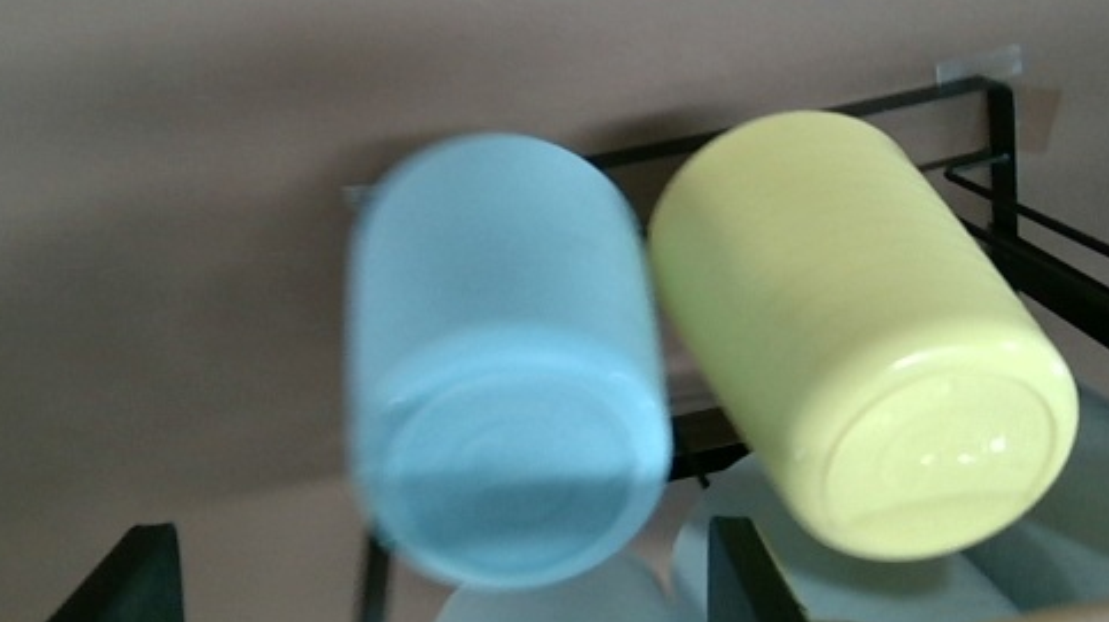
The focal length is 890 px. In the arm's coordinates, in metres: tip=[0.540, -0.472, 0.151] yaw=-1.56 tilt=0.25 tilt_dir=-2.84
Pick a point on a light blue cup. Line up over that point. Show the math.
Light blue cup: at (499, 372)
Where the gripper would land: (448, 487)
Gap right in the image ~ 0.011 m
Gap up in the image ~ 0.025 m
Image right, in the arm's axes = (cos(yaw), sin(yaw)) = (cos(-1.56), sin(-1.56)) = (0.011, -1.000)
Image up, in the arm's axes = (-sin(yaw), cos(yaw)) = (1.000, 0.011)
Move = gap right * image right + gap up * image up = 0.011 * (0.011, -1.000) + 0.025 * (1.000, 0.011) = (0.025, -0.011) m
Goal = tip + move = (0.540, -0.472) + (0.025, -0.011) = (0.565, -0.483) m
Distance to move = sqrt(0.025**2 + (-0.011)**2) = 0.027 m
Lined up before moving (within 0.02 m)? 0.027 >= 0.02, so no
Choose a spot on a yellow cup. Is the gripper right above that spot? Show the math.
Yellow cup: at (857, 329)
Where the gripper would land: (448, 487)
Gap right in the image ~ 0.076 m
Gap up in the image ~ 0.035 m
Image right, in the arm's axes = (cos(yaw), sin(yaw)) = (cos(-1.56), sin(-1.56)) = (0.011, -1.000)
Image up, in the arm's axes = (-sin(yaw), cos(yaw)) = (1.000, 0.011)
Move = gap right * image right + gap up * image up = 0.076 * (0.011, -1.000) + 0.035 * (1.000, 0.011) = (0.036, -0.076) m
Goal = tip + move = (0.540, -0.472) + (0.036, -0.076) = (0.576, -0.548) m
Distance to move = sqrt(0.036**2 + (-0.076)**2) = 0.084 m
Lined up (within 0.02 m)? 0.084 >= 0.02, so no
